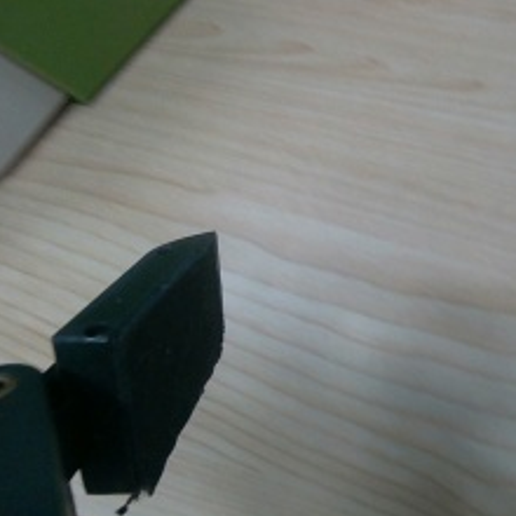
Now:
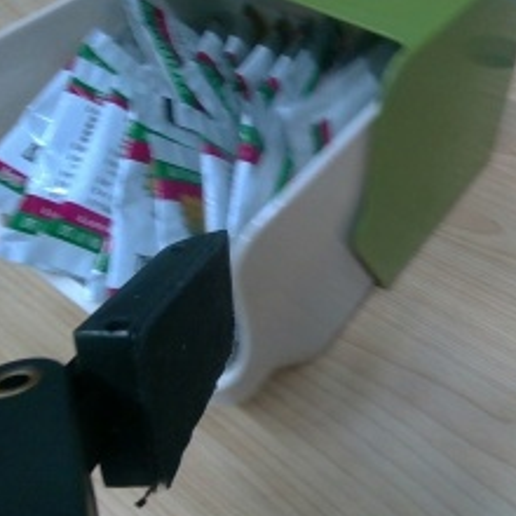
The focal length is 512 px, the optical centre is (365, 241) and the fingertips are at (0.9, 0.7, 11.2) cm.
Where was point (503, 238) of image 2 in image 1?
[223, 37]
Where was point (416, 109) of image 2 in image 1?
out of view
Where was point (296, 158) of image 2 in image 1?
out of view
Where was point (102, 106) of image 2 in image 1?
out of view
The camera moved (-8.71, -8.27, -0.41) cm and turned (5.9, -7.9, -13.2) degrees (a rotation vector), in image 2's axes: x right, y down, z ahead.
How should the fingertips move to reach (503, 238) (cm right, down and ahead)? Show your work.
In image 1: (223, 37)
Lens distortion: small
Without the rotation = (223, 37) rotated by (-5.9, 7.9, 13.2) degrees = (341, 82)
Parallax in x = 341 − 503 = -162 px
Pixels from centre = 341 − 365 = -24 px
Depth = (focal length × move right − pixels from centre × move ahead) / parallax = (512 × (-8.71) − (-24) × (-0.41)) / (-162) = (-4459.52 − 9.84) / (-162) = -4469.36 / (-162) = 27.6 cm
Right of the camera = (x − centre x) × depth / focal length = (503 − 365) × 27.6 / 512 = 7.4 cm
Down from the camera = (y − centre y) × depth / focal length = (238 − 241) × 27.6 / 512 = -0.2 cm
From the fingertips = (right, down, depth) − fingertips = (7.4, -0.2, 27.6) − (0.9, 0.7, 11.2) = (6.5, -0.9, 16.4) cm
Is that point where the fingertips would close? no
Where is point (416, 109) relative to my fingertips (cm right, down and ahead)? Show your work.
In image 1: out of view, so can't triangulate
Estimated depth ≈ 17.4 cm
Right of the camera = (x − centre x) × depth / focal length = (416 − 365) × 17.4 / 512 = 1.7 cm
Down from the camera = (y − centre y) × depth / focal length = (109 − 241) × 17.4 / 512 = -4.5 cm
From the fingertips = (right, down, depth) − fingertips = (1.7, -4.5, 17.4) − (0.9, 0.7, 11.2) = (0.8, -5.2, 6.2) cm
Is that point where the fingertips would close? no
